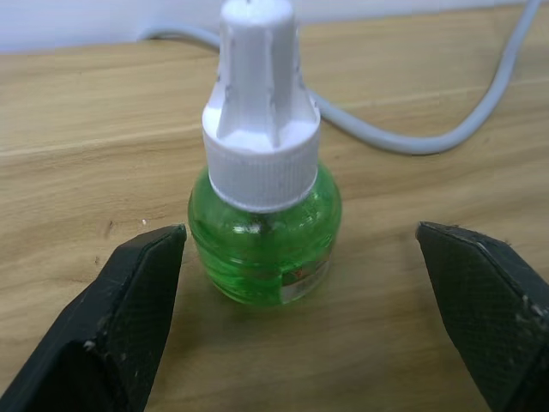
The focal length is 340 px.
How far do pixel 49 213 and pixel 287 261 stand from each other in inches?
4.02

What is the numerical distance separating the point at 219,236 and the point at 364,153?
87 mm

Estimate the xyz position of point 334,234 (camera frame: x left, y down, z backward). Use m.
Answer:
(-0.016, 0.008, -0.091)

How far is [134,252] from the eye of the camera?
7.5cm

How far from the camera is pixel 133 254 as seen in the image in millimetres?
75

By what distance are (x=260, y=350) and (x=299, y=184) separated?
0.05 meters

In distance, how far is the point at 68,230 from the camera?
125 mm

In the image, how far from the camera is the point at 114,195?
0.442 feet

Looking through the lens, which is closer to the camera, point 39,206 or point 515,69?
point 39,206

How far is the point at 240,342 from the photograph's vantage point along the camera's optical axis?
0.323 ft

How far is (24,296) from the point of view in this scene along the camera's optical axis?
0.358 feet

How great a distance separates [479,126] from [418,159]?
0.123 ft

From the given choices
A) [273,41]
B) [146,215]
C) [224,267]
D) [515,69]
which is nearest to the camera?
[273,41]

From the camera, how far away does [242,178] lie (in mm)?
70

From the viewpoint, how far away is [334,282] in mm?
107

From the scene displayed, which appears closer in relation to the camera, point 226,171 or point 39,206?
point 226,171

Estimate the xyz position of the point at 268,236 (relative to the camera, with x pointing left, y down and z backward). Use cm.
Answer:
(0.1, 0.8, -8.0)

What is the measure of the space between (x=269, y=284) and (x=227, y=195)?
0.03 m

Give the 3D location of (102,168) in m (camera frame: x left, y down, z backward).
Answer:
(0.072, -0.015, -0.144)

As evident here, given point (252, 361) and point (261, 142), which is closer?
point (261, 142)

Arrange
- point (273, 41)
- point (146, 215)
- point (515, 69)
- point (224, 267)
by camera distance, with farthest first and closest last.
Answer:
point (515, 69) > point (146, 215) > point (224, 267) > point (273, 41)

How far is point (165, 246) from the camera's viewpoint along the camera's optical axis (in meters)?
0.08
